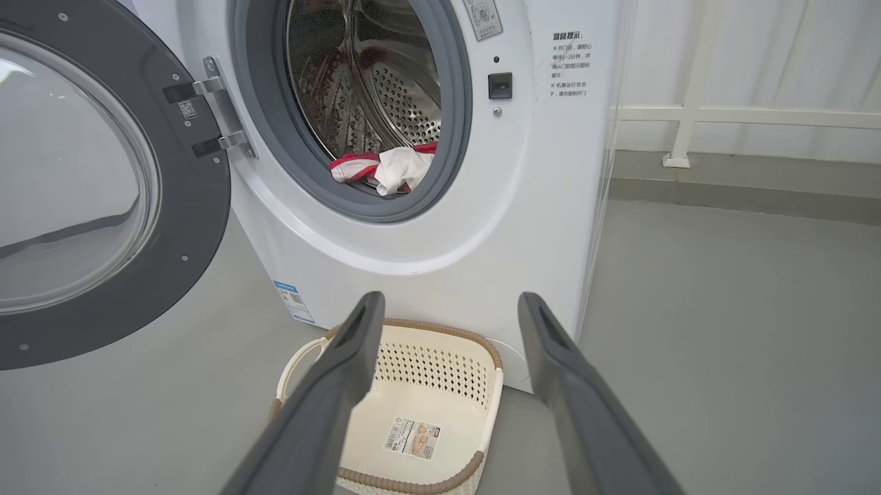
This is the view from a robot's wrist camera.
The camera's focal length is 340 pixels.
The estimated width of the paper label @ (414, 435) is 51 mm.
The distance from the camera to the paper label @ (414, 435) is 554 mm.
